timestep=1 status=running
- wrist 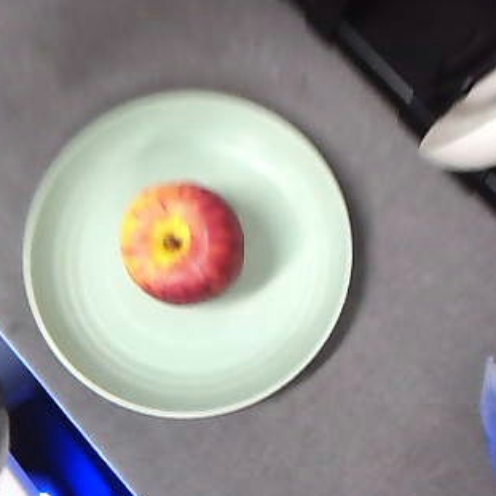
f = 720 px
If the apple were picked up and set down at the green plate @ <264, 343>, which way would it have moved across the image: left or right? right
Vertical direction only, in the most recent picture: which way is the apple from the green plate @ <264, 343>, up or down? up
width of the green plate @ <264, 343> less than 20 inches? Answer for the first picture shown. yep
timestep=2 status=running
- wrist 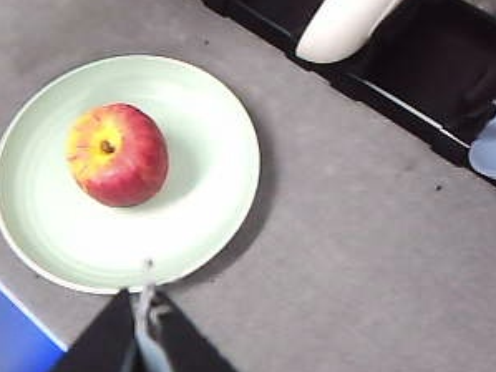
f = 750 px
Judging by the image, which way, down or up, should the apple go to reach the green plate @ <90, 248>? down
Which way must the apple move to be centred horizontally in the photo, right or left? right
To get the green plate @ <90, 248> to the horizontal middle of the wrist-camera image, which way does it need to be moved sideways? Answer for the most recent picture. right
